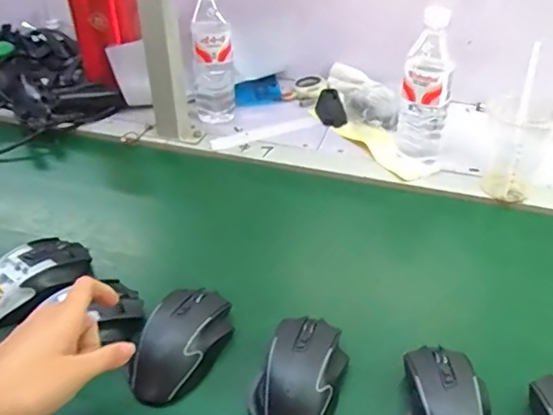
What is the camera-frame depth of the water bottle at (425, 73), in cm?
74.1
